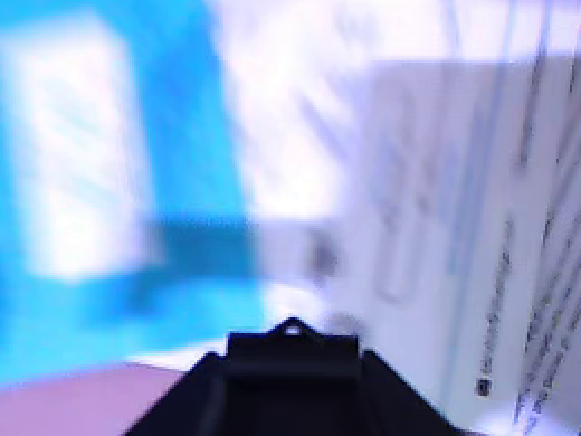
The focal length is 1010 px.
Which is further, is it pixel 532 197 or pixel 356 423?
pixel 532 197

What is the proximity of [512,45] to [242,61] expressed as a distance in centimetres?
5.4

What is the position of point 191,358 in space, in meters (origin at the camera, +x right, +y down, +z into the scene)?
(-0.020, 0.028, 0.202)

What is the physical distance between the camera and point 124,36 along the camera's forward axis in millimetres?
205

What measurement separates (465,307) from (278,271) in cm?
3.7

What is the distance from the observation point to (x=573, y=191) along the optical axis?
0.197 metres

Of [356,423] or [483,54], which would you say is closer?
[356,423]

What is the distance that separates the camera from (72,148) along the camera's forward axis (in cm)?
20.4

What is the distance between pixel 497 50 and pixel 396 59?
0.020 m

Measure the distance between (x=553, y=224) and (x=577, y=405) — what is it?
34 mm

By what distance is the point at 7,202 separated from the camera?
20.4 cm

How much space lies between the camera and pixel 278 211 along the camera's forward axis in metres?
0.202

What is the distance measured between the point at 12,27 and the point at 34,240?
0.145ft

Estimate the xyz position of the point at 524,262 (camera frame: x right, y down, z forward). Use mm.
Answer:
(45, 9, 197)

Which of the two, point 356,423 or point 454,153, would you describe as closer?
point 356,423

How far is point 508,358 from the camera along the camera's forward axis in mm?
197

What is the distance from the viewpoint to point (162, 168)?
20.3 cm

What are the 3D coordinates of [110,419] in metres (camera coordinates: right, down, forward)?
(-0.036, 0.040, 0.204)

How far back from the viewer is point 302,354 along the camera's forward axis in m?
0.115

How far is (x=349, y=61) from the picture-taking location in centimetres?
20.3
